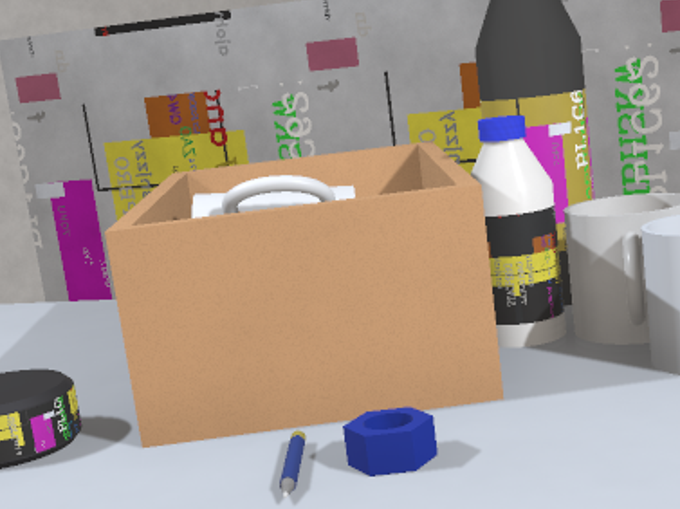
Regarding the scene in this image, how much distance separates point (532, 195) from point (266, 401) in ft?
0.72

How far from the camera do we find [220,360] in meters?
0.66

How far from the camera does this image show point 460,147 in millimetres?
1278

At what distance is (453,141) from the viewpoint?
1.28 m

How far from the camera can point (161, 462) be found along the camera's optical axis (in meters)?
0.64

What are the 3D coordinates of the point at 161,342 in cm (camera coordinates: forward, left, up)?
(65.7, 9.5, -4.7)

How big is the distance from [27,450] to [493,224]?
1.008 feet

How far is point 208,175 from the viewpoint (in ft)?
3.06

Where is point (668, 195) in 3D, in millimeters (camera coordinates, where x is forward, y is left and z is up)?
(786, -215, 39)

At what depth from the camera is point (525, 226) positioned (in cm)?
75.6

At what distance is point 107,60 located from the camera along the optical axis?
1421 mm

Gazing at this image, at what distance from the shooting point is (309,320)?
2.154 ft

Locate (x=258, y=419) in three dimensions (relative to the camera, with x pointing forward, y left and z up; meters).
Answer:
(0.666, 0.044, -0.090)

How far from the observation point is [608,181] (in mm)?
1225
